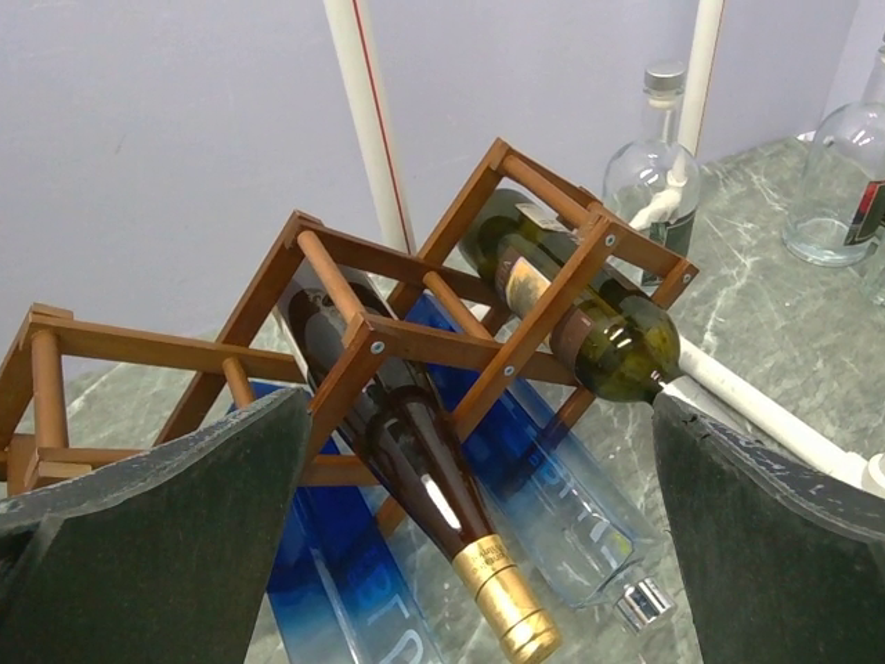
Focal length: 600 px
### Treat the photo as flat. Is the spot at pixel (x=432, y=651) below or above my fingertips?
Below

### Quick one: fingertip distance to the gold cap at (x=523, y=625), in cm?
About 18.5 cm

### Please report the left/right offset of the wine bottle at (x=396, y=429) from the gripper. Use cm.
Left: 5.9 cm

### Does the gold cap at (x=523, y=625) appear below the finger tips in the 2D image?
Yes

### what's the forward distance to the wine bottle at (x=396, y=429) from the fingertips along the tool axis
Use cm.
About 10.1 cm

